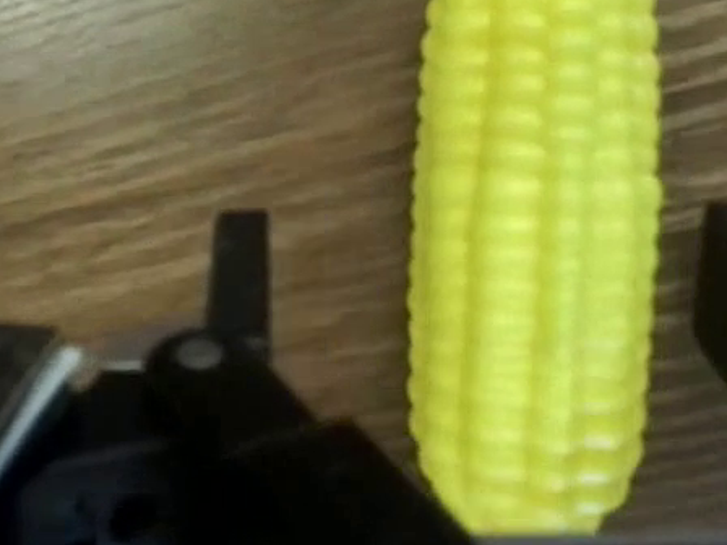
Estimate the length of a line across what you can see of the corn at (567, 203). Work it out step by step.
Physical size ≈ 3.7 cm
Edges: (410, 196), (663, 208)
Size in the image = sqrt((663 - 410)^2 + (208 - 196)^2) = 253 px
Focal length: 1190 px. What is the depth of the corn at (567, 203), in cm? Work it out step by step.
Distance from the camera = focal length * physical size / size in the image = 1190 * 3.7 / 253 = 17.4 cm
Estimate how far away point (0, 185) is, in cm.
20.9
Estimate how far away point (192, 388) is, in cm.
11.7
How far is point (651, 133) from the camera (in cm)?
17.6
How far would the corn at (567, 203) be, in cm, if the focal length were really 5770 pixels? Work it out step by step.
Distance from the camera = focal length * physical size / size in the image = 5770 * 3.7 / 253 = 84.4 cm
